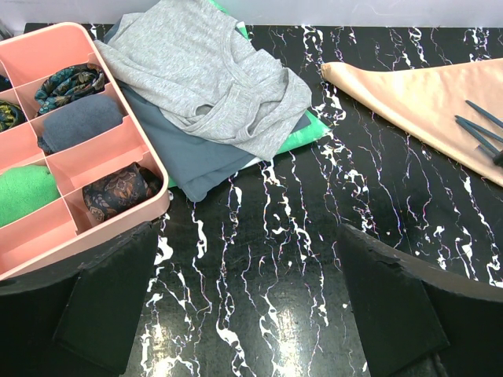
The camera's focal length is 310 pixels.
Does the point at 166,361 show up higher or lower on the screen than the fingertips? lower
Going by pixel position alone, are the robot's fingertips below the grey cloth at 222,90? yes
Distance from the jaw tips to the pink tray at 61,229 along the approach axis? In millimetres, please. about 138 mm
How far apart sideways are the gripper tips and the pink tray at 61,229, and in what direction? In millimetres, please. left 251 mm
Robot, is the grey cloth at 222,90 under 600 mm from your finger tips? yes
